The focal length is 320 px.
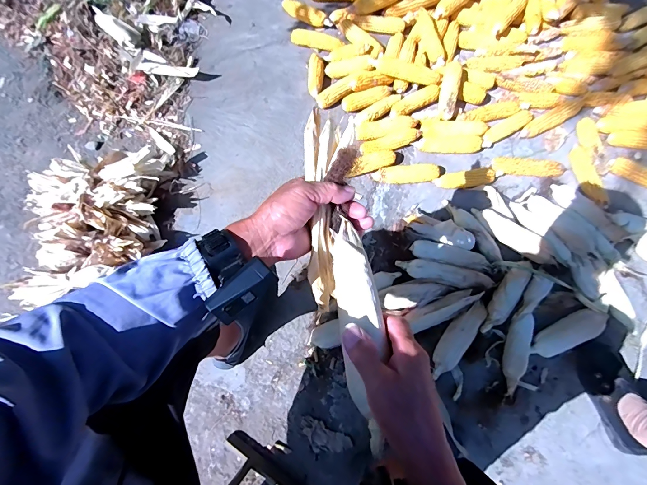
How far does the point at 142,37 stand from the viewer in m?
1.09

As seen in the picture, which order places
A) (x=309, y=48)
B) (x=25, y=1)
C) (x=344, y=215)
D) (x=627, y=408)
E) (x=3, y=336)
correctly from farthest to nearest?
(x=25, y=1) > (x=309, y=48) > (x=627, y=408) > (x=344, y=215) > (x=3, y=336)

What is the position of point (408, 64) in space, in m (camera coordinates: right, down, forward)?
(0.283, -0.594, 1.080)

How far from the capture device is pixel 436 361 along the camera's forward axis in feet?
2.60

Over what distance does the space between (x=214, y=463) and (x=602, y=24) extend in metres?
1.86

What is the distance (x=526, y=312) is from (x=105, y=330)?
88.2 cm

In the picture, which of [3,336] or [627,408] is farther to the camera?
[627,408]

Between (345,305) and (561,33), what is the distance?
1.42 metres

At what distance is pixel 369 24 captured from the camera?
3.820 ft

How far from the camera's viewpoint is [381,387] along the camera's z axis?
0.30m

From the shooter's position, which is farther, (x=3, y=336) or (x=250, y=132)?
(x=250, y=132)

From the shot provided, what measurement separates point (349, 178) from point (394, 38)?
0.57 meters

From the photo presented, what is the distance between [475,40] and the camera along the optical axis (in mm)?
1139

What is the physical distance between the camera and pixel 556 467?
766 millimetres

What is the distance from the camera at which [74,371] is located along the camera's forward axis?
0.853 ft

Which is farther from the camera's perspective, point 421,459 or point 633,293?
point 633,293

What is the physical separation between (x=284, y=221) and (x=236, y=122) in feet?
2.72

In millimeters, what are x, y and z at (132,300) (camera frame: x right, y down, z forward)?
(-175, 53, 295)

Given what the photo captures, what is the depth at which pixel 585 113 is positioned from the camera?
42.10 inches

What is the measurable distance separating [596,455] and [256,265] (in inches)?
38.61

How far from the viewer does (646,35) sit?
1147 millimetres

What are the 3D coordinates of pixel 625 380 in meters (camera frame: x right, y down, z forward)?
(0.698, 0.320, 0.748)

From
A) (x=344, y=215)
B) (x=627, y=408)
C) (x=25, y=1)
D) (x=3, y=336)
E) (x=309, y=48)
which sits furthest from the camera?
(x=25, y=1)
